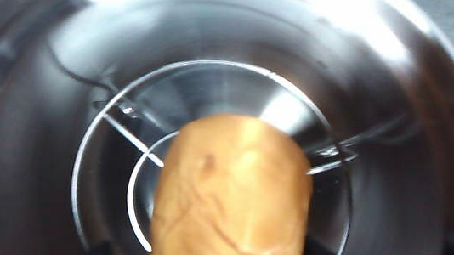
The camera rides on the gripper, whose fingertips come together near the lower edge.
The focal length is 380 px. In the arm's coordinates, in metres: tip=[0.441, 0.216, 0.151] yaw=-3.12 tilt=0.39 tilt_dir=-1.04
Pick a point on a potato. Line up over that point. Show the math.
Potato: pixel (226, 246)
Going straight down, the gripper lands at: (209, 252)
Error right in the image ≈ 0.008 m
Error up in the image ≈ 0.008 m
Image right, in the arm's axes = (cos(yaw), sin(yaw)) = (cos(-3.12), sin(-3.12)) = (-1.000, -0.022)
Image up, in the arm's axes = (-sin(yaw), cos(yaw)) = (0.022, -1.000)
Move = error right * image right + error up * image up = 0.008 * (-1.000, -0.022) + 0.008 * (0.022, -1.000) = (-0.008, -0.008) m
Target = tip + move = (0.441, 0.216) + (-0.008, -0.008) = (0.433, 0.208) m
Distance to move = sqrt((-0.008)^2 + (-0.008)^2) = 0.011 m
Already lined up (within 0.02 m)? 0.011 < 0.02, so yes
